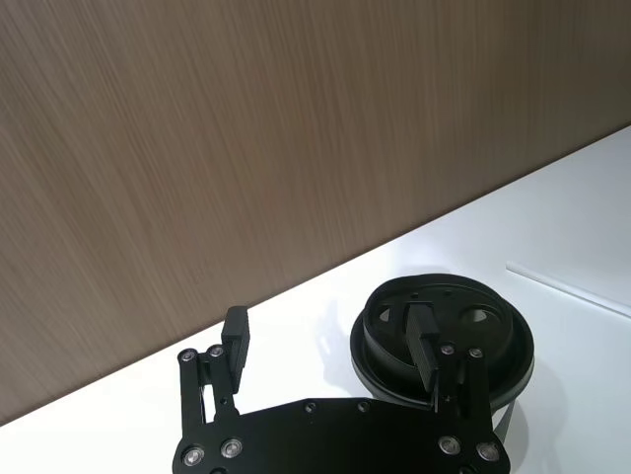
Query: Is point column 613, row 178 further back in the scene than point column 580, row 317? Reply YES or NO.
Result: YES
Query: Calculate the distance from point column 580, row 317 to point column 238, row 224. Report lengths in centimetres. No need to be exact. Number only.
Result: 30
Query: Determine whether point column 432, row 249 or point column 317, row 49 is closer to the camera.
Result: point column 317, row 49
